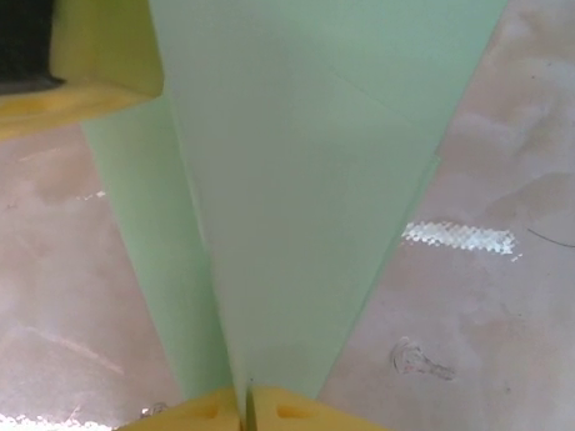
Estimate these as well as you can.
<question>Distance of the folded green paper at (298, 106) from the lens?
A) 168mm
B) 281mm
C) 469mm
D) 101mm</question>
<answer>D)</answer>
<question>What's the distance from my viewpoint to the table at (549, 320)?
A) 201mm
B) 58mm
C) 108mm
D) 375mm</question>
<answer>C)</answer>
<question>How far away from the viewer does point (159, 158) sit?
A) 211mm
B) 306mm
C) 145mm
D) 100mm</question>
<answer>D)</answer>
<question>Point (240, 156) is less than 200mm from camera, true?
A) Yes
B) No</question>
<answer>A)</answer>
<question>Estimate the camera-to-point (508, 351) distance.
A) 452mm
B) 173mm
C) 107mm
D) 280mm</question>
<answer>C)</answer>
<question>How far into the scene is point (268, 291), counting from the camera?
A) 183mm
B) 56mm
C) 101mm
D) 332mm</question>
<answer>C)</answer>
